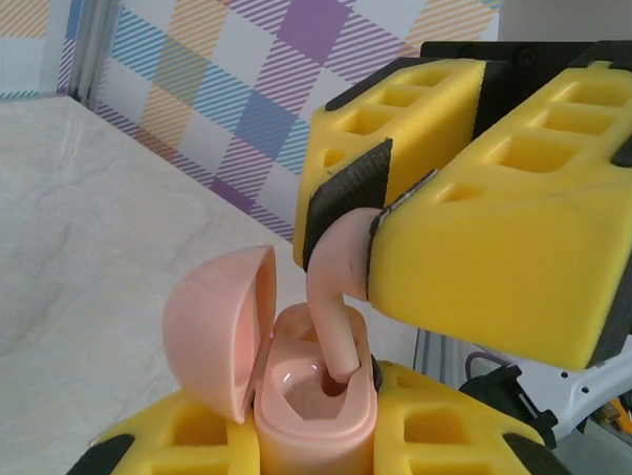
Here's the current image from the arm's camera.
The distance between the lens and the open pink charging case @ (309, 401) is 0.070 metres.
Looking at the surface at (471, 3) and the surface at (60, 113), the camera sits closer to the surface at (471, 3).
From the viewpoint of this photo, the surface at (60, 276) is 0.416 metres away.
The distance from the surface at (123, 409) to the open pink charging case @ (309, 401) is 0.340 metres.
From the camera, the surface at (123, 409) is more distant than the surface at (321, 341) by 0.271 metres.
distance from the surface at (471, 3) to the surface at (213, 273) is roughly 0.615 metres
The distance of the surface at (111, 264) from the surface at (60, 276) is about 0.055 metres.
